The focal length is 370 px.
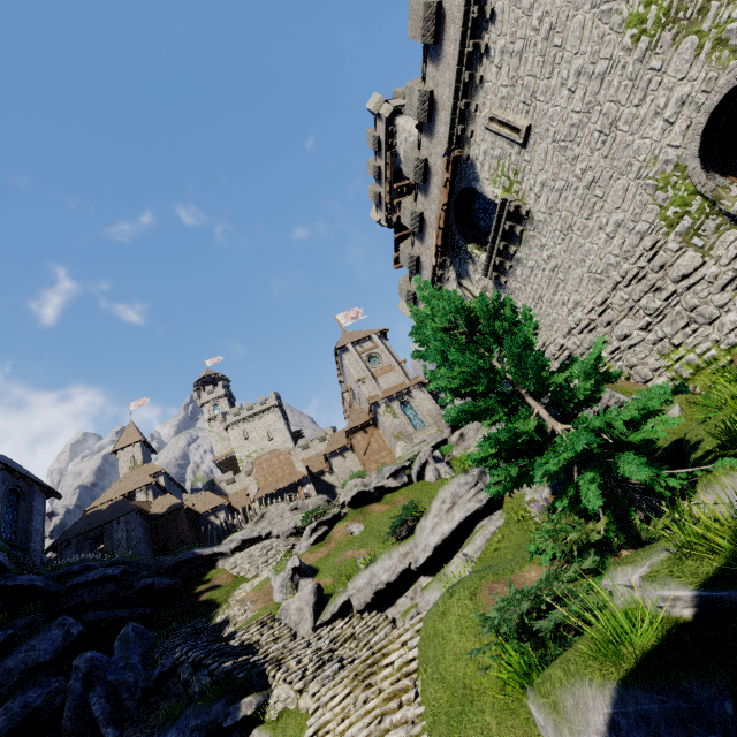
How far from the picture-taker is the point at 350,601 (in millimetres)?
14938

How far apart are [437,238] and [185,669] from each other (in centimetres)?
2237

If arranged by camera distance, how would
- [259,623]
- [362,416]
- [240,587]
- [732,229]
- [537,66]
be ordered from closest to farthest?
[732,229]
[537,66]
[259,623]
[240,587]
[362,416]

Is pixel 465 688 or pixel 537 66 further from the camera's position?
pixel 537 66

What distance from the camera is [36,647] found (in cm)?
1759

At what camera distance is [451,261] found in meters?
22.1

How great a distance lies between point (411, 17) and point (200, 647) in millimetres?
27664

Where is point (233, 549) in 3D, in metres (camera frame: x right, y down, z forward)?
(-10.36, 13.88, 28.20)

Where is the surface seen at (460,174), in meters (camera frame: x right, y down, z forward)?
(4.64, -9.83, 18.67)

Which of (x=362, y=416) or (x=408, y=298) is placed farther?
(x=362, y=416)

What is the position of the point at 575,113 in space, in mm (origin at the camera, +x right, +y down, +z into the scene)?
(7003, -8642, 12484)

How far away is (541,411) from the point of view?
7945 mm

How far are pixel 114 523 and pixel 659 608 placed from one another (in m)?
39.0

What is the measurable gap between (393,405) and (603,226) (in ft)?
91.6

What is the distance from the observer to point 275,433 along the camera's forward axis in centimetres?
6688

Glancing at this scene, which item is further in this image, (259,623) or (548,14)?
(259,623)

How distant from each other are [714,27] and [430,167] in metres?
12.5

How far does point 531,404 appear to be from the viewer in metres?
8.15

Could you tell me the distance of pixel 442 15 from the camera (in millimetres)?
15414

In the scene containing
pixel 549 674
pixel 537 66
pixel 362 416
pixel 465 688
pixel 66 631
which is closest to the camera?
pixel 549 674

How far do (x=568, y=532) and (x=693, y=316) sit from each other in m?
9.20

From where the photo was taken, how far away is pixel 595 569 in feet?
19.4

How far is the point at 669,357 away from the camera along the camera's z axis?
11961 mm
